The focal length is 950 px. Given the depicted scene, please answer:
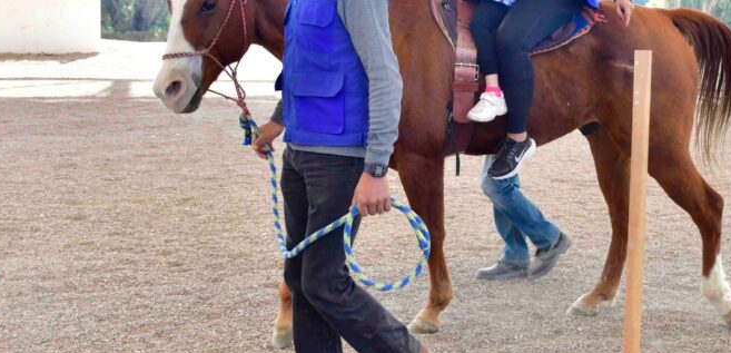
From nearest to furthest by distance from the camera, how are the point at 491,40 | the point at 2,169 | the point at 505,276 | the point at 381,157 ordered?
the point at 381,157
the point at 491,40
the point at 505,276
the point at 2,169

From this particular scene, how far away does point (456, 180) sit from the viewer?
790 cm

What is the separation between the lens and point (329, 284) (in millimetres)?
2887

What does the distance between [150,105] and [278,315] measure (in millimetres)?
8541

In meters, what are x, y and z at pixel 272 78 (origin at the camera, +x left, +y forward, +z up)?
(1.56, 16.17, 1.65)

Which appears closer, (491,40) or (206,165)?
(491,40)

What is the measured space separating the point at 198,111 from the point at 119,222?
558 centimetres

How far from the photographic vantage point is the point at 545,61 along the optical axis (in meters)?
4.13

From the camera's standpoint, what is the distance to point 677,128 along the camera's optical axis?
13.9ft

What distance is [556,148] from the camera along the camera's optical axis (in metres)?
9.82

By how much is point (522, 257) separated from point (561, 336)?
1.04m

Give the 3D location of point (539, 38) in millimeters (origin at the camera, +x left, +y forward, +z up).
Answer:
(-747, 4028, 595)

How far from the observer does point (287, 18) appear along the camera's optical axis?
302 centimetres

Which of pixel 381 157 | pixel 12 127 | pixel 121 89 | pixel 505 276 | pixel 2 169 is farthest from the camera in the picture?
pixel 121 89

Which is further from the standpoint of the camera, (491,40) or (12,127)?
(12,127)

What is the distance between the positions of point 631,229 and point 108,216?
434 centimetres

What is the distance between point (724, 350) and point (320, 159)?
2.06m

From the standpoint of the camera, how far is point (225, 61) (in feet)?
12.5

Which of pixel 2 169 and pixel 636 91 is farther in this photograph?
pixel 2 169

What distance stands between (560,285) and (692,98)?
1206 millimetres

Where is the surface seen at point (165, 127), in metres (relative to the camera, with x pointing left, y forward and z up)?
(2.10, 10.27, 0.52)

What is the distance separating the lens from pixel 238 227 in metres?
6.09

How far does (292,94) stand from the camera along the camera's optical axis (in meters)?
2.91
